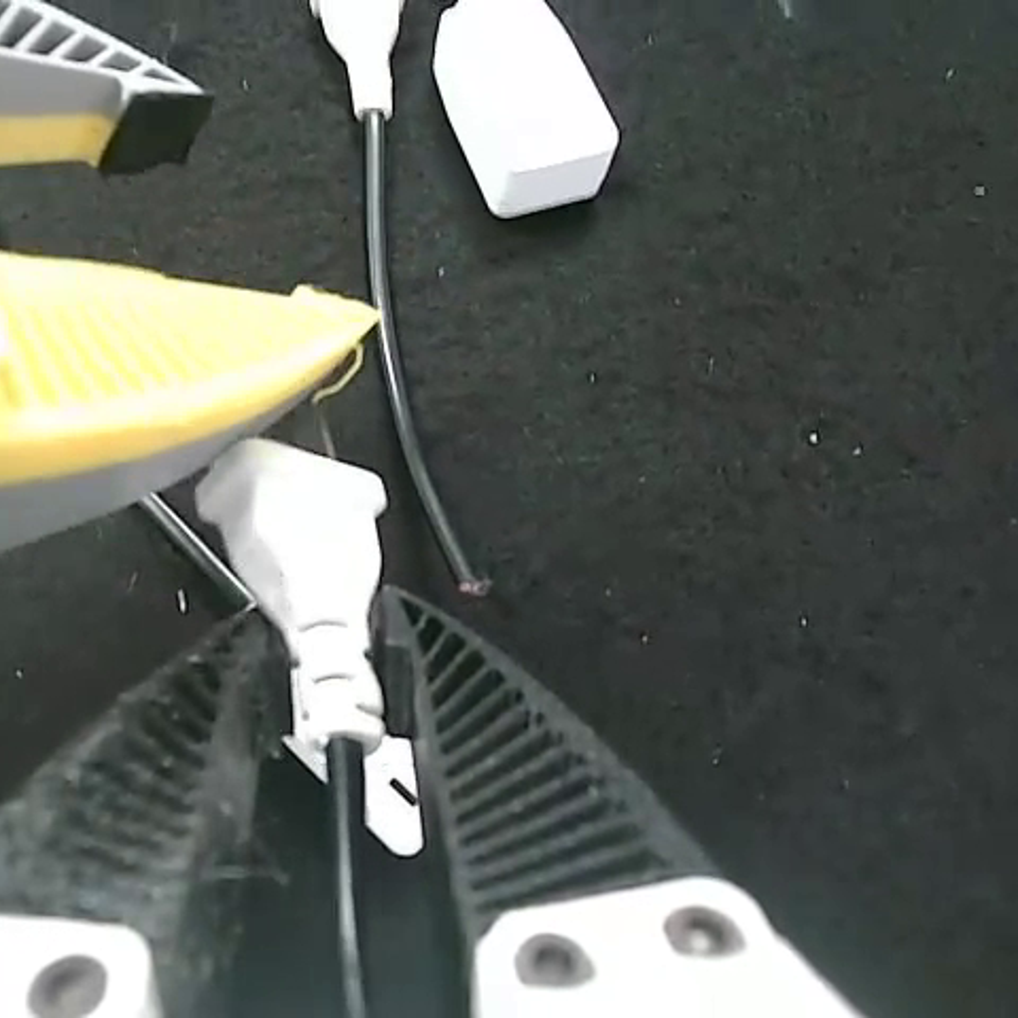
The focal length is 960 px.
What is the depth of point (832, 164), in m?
0.250
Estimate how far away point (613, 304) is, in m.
0.233
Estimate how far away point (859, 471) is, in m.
0.227
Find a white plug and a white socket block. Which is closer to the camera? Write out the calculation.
White plug: pixel (295, 514), depth ≈ 11.8 cm
White socket block: pixel (535, 128), depth ≈ 22.0 cm
Depths: 11.8 < 22.0
Closer to the camera: white plug
